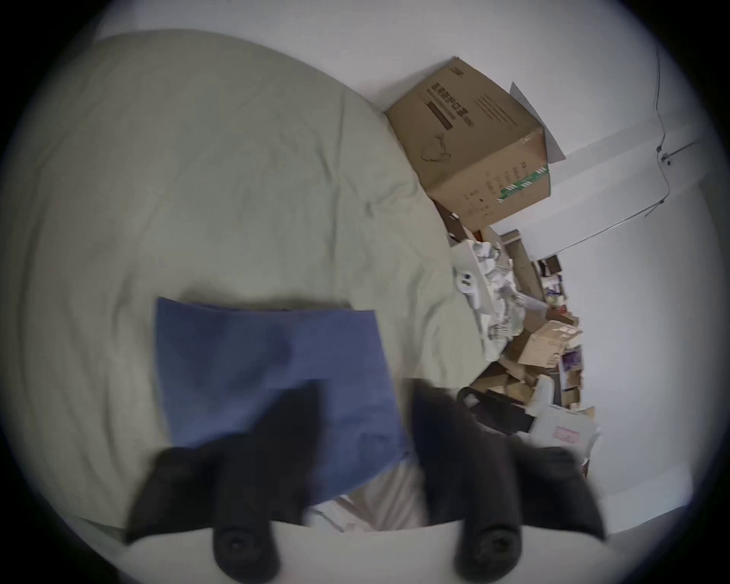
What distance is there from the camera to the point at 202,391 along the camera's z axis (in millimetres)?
104

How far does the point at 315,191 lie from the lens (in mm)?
299

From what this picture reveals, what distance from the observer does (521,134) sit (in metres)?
0.436

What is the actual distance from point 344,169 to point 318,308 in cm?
28.9

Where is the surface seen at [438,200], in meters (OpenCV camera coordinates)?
(0.276, -0.349, 0.740)

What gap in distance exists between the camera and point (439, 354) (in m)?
0.383

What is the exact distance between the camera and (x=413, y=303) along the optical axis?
1.240ft

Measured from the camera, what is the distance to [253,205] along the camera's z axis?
21.9 centimetres

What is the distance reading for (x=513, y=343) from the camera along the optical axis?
1.067m

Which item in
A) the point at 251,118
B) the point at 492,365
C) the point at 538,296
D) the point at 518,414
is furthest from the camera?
the point at 538,296

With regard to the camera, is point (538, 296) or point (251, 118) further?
point (538, 296)

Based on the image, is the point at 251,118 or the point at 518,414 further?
the point at 251,118

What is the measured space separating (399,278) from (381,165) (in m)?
0.340

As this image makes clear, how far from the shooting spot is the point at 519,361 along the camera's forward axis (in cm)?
102.2

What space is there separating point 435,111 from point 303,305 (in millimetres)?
927

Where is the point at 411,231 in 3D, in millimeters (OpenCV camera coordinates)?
(106, -141, 478)

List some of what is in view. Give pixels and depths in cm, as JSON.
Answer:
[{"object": "blue short-sleeved shirt", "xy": [256, 368], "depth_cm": 13.4}]

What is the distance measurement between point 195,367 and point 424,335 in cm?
33.8
